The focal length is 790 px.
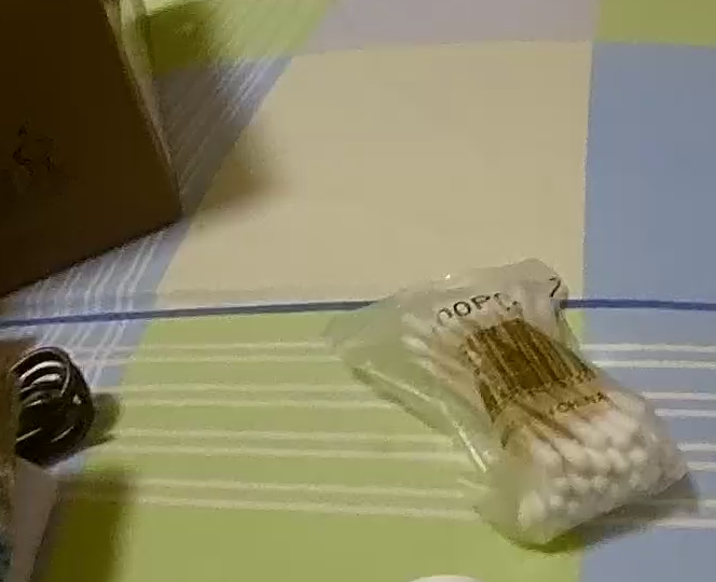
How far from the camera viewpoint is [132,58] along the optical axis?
0.278m

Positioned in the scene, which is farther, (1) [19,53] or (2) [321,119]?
(2) [321,119]

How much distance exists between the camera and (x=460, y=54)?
1.200 feet

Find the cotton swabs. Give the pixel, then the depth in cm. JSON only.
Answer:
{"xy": [525, 407], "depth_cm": 18.5}

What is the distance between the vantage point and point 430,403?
222 mm

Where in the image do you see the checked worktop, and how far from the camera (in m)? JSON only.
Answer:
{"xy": [427, 160], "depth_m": 0.308}

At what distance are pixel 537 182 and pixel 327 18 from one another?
0.193 metres

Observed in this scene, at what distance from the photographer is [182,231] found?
307 mm

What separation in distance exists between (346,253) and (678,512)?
0.142m

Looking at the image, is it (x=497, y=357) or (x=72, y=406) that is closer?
(x=497, y=357)

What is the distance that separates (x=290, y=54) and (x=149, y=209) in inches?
5.40

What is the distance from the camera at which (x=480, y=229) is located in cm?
27.4

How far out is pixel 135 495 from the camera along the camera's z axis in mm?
222

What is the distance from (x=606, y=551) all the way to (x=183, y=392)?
0.136 m

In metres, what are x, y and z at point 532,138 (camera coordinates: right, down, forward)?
(0.066, -0.061, 0.307)

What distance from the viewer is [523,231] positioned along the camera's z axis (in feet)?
0.881

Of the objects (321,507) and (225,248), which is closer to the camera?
(321,507)

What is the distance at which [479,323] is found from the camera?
0.206m

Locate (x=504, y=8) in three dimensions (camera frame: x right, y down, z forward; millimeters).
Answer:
(71, -150, 397)
